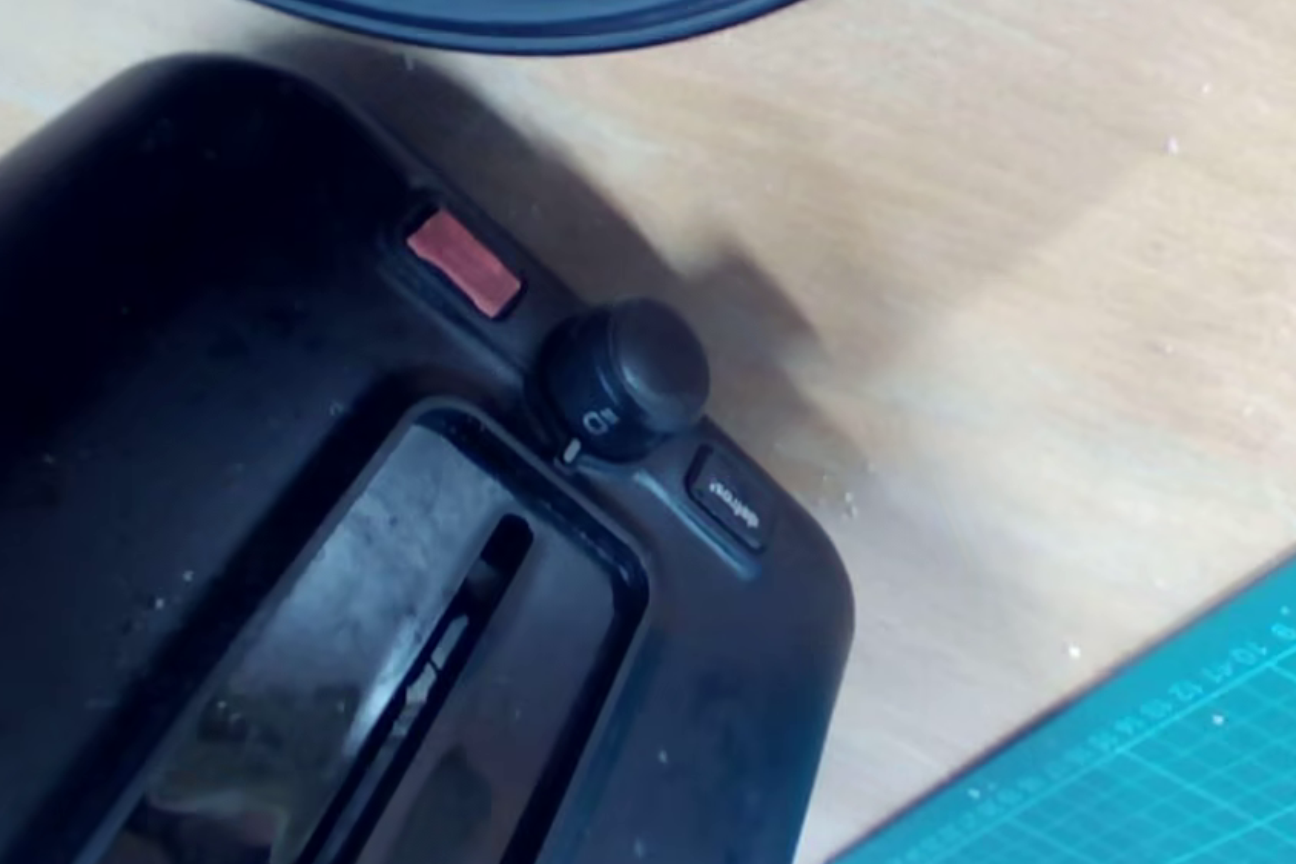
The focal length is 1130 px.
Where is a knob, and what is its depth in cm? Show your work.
Pixel: (621, 381)
Edges: (553, 420), (693, 332)
Size in the image = √((693 - 553)² + (420 - 332)²) = 165 px
True size ≈ 4.0 cm
Depth = focal length · true size / size in the image = 1130 · 4.0 / 165 = 27.4 cm
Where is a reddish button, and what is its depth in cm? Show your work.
Pixel: (464, 261)
Edges: (422, 223), (510, 304)
Size in the image = √((510 - 422)² + (304 - 223)²) = 120 px
True size ≈ 2.7 cm
Depth = focal length · true size / size in the image = 1130 · 2.7 / 120 = 25.4 cm
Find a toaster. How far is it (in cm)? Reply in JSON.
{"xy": [82, 249], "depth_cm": 21.5}
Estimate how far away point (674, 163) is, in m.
0.302
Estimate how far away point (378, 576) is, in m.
0.223
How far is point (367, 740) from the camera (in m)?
0.210
